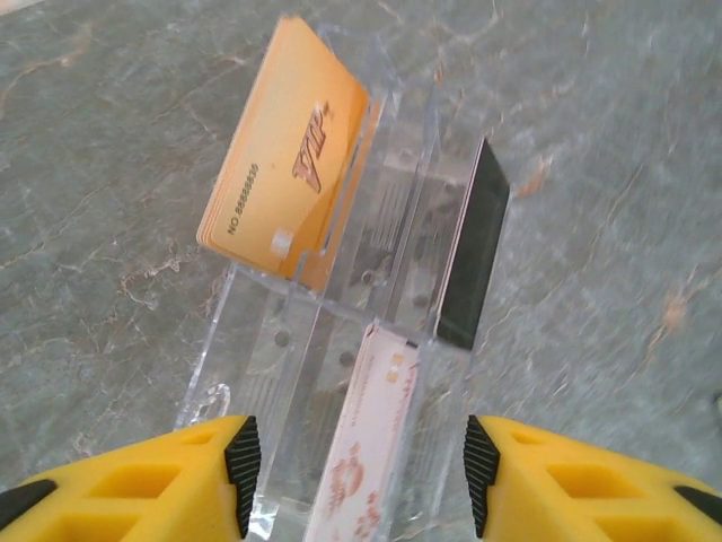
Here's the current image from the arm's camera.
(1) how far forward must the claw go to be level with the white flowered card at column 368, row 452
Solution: around 2.2 inches
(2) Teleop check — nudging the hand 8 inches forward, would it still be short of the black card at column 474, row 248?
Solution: no
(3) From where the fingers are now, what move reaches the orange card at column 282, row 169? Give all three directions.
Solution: left 1.1 inches; up 1.4 inches; forward 3.3 inches
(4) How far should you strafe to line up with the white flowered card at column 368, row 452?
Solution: right 0.1 inches
